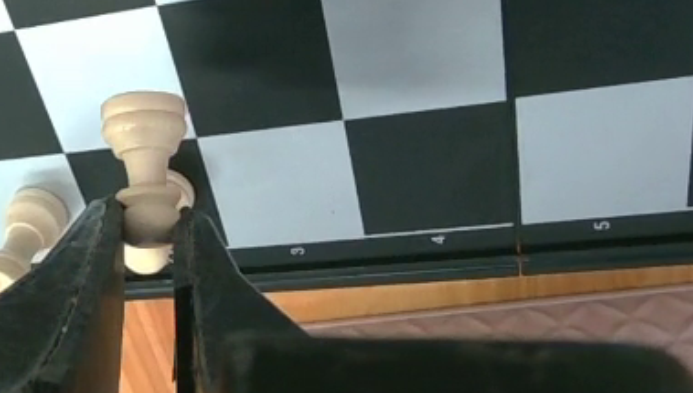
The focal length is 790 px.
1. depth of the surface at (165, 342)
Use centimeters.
It's roughly 26.5 centimeters from the lens.
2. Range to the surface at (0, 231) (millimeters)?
It's 208 millimeters away.
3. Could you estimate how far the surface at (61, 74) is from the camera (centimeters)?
It's 17.7 centimeters away.
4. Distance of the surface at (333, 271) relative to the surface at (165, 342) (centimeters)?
Straight line: 8.4 centimeters.
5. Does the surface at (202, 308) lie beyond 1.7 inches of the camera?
yes
